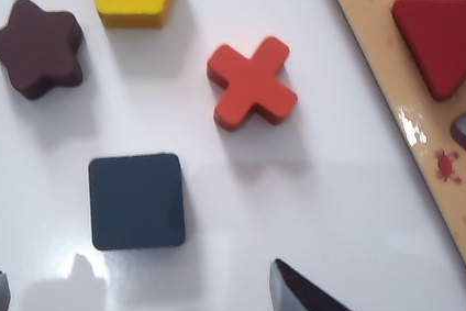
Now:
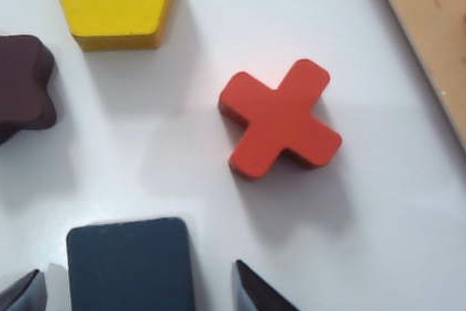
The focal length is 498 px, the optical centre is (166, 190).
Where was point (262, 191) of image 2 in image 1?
[238, 139]
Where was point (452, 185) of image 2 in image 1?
[382, 136]
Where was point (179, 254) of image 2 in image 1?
[173, 180]
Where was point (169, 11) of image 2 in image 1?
[172, 0]
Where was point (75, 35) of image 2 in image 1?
[100, 12]
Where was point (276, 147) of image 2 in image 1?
[248, 102]
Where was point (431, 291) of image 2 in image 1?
[364, 217]
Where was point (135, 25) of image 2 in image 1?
[146, 8]
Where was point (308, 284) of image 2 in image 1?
[271, 210]
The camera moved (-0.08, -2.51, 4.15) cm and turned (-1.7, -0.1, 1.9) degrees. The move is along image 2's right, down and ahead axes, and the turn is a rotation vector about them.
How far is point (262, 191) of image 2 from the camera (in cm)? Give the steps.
Same point in image 1: (238, 139)
Lens distortion: small
Without the rotation = (238, 139) rotated by (1.7, 0.1, -1.9) degrees = (237, 122)
Parallax in y = 122 - 191 = -69 px
Pixels from centre = 122 - 190 = -68 px
Depth = (focal length * move down - pixels from centre * move ahead) / parallax = (498 * (-2.51) - (-68) * 4.15) / (-69) = (-1249.98 - (-282.2)) / (-69) = -967.78 / (-69) = 14.0 cm
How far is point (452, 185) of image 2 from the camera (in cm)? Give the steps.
Same point in image 1: (382, 136)
Lens distortion: small
Without the rotation = (382, 136) rotated by (1.7, 0.1, -1.9) degrees = (382, 114)
Parallax in y = 114 - 185 = -71 px
Pixels from centre = 114 - 190 = -76 px
Depth = (focal length * move down - pixels from centre * move ahead) / parallax = (498 * (-2.51) - (-76) * 4.15) / (-71) = (-1249.98 - (-315.4)) / (-71) = -934.58 / (-71) = 13.2 cm
